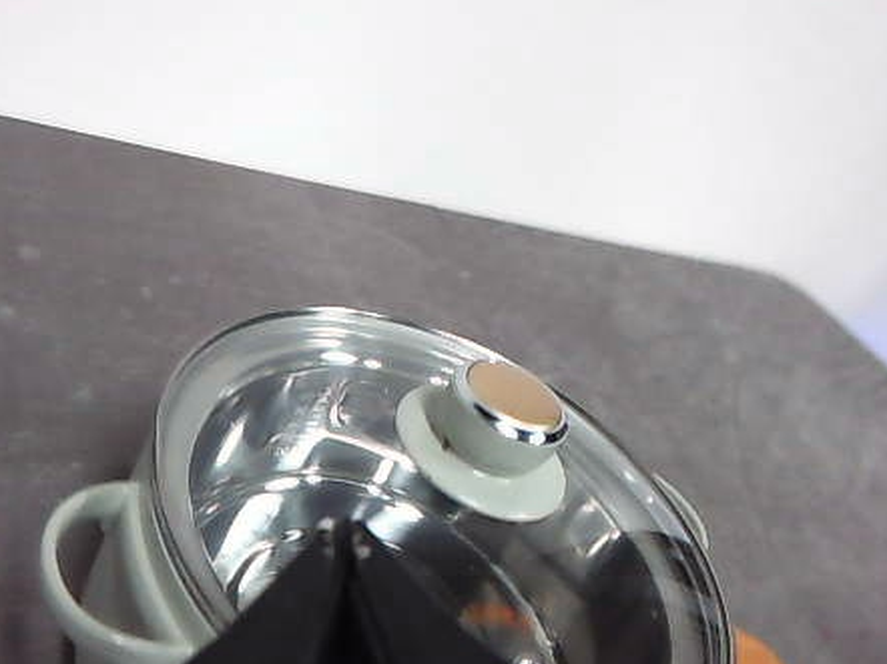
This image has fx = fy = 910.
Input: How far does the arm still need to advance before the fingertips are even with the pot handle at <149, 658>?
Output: 11.3 centimeters
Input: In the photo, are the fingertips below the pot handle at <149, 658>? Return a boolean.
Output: False
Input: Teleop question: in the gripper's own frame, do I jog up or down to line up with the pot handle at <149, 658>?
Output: Down
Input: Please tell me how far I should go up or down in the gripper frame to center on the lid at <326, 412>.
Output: Down 9.8 centimeters
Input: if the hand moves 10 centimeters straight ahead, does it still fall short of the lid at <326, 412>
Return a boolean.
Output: True
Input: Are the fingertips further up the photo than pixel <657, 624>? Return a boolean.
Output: True
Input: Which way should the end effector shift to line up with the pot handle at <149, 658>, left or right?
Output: Left
